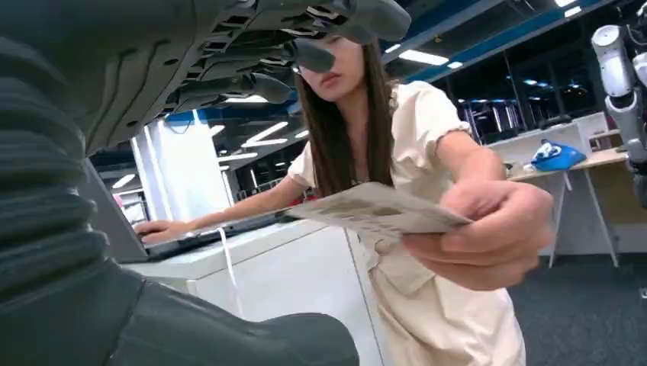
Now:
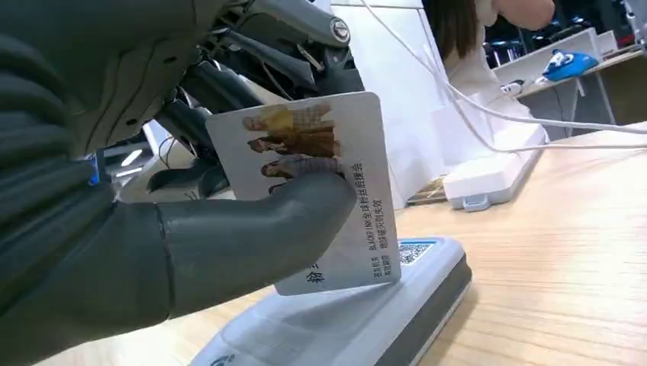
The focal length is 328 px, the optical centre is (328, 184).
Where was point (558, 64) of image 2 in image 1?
[546, 155]
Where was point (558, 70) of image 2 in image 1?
[546, 161]
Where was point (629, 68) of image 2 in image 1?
[617, 168]
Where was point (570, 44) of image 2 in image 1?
[559, 133]
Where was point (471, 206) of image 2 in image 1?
out of view
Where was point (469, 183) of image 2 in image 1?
out of view
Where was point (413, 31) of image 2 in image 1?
[330, 255]
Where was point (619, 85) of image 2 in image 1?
[607, 182]
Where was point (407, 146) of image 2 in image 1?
out of view
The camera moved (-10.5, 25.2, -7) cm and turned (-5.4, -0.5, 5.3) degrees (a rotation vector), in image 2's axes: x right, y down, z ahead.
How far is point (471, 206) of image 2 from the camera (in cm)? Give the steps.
In image 1: out of view, so can't triangulate
Depth ~ 27.4 cm
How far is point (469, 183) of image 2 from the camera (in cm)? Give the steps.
In image 1: out of view, so can't triangulate
Depth ~ 27.8 cm
